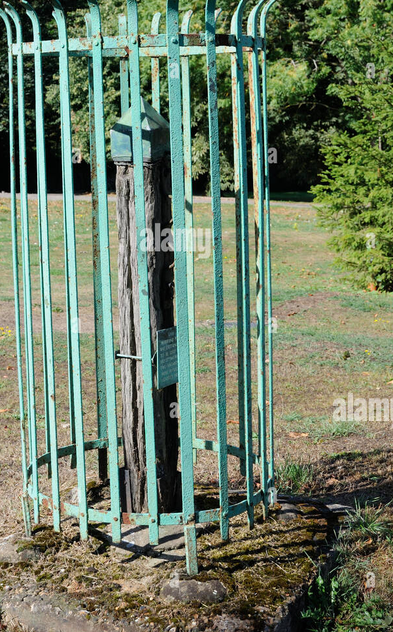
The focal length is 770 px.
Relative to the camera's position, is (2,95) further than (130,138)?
Yes

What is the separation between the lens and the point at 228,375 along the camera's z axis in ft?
25.3

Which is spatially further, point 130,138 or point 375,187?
point 375,187

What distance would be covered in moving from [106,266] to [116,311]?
7497 millimetres

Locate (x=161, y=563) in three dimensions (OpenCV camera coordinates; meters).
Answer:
(-0.15, 1.06, 3.35)

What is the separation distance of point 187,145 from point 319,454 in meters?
2.68

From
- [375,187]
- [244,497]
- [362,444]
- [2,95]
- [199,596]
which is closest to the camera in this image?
[199,596]

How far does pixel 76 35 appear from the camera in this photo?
1050 inches

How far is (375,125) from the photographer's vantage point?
38.2ft

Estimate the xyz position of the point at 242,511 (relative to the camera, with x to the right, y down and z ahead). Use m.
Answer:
(0.20, 0.87, 3.49)

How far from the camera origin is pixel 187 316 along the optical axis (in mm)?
3066

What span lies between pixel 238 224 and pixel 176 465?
1192 mm

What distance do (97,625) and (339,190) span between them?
403 inches

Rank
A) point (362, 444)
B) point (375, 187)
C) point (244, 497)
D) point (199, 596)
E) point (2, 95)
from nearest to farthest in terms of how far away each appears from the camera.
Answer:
point (199, 596), point (244, 497), point (362, 444), point (375, 187), point (2, 95)

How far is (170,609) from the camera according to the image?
305cm

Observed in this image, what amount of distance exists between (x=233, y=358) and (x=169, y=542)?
4.96 meters

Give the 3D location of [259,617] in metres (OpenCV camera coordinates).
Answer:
(0.24, 1.16, 3.04)

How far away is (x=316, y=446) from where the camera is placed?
5664 mm

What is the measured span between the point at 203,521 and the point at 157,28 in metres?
2.24

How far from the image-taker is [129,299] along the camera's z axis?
346 cm

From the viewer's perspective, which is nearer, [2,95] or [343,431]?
[343,431]

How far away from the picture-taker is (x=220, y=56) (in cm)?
2077

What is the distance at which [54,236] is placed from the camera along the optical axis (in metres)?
17.7
